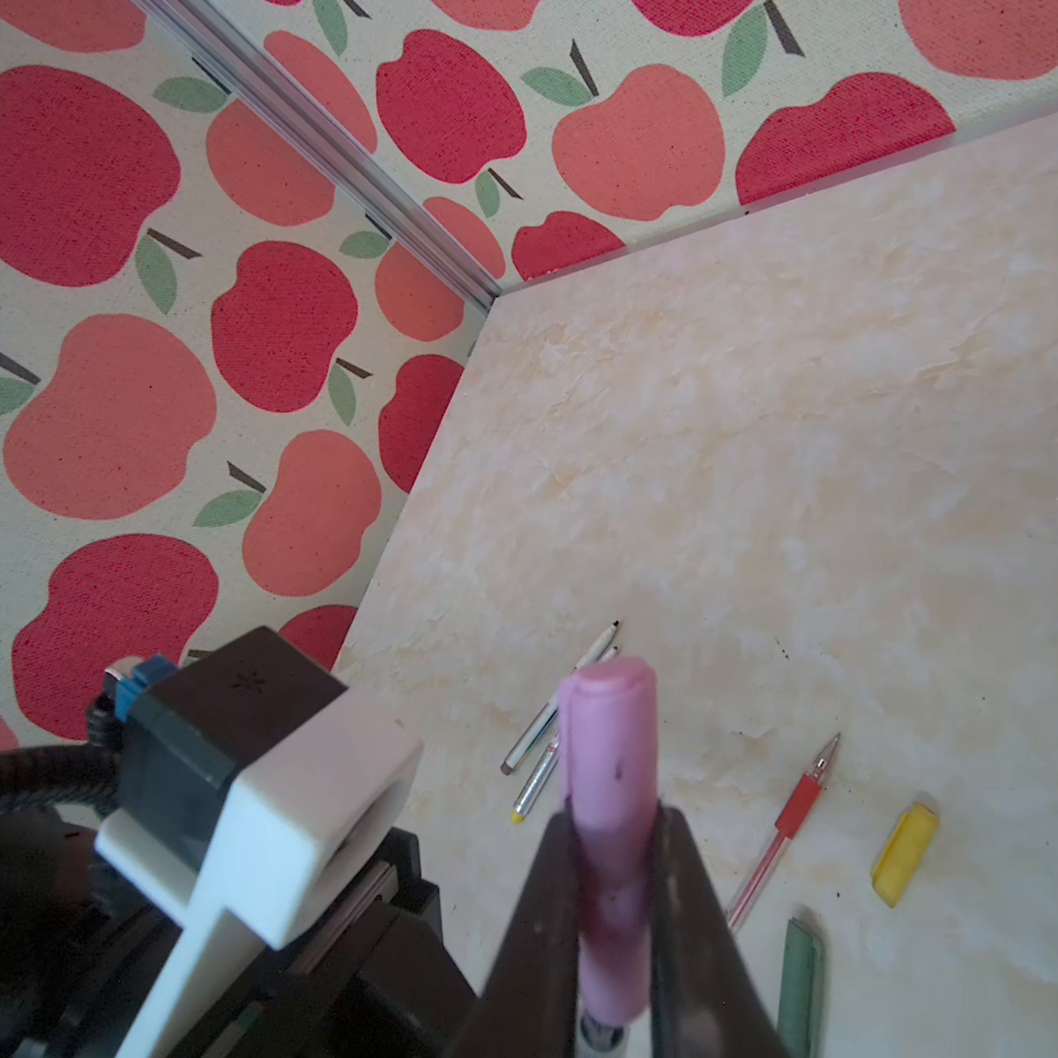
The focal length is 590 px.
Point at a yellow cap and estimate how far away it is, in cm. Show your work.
Position in the image: (912, 835)
Edges: (879, 896), (927, 809)
Apparent span = √((927 - 879)² + (896 - 809)²) = 99 px
Actual span ≈ 4.1 cm
Depth = focal length · actual span / apparent span = 590 · 4.1 / 99 = 24.4 cm
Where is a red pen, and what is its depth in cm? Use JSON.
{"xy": [800, 802], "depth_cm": 30.0}
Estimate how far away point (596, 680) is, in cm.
8.2
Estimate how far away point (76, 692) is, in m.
0.545
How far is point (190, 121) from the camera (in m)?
0.602
